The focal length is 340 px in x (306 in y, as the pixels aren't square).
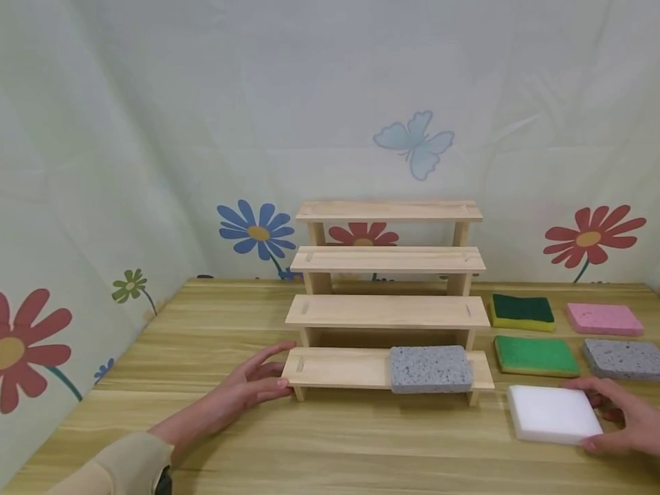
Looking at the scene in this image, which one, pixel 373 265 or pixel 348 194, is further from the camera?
pixel 348 194

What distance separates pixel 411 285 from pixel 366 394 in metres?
0.297

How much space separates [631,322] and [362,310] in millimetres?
480

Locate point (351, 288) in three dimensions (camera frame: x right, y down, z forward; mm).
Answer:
(47, 98, 727)

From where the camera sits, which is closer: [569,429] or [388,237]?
[569,429]

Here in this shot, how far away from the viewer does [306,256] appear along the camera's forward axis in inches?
21.65

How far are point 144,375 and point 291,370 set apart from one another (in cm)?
26.0

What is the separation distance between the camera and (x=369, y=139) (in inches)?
20.88

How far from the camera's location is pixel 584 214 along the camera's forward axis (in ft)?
1.803

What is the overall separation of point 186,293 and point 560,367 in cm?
74.0

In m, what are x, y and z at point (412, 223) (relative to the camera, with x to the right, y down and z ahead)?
(0.157, -0.050, 0.625)

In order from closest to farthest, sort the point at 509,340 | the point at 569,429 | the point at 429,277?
1. the point at 569,429
2. the point at 509,340
3. the point at 429,277

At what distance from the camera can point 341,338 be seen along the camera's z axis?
1.958 feet

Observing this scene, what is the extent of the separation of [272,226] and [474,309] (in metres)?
0.407

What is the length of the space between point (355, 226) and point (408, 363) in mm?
299

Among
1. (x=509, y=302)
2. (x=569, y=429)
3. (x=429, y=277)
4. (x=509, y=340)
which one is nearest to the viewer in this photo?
(x=569, y=429)

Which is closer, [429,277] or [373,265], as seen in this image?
[373,265]

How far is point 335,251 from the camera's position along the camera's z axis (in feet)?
1.813

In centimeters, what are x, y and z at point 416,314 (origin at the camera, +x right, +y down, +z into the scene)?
(12.7, 10.9, 48.3)

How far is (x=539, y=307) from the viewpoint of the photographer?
0.577 meters

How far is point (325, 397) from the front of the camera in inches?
19.89

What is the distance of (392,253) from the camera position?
1.734 feet

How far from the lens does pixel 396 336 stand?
589 millimetres
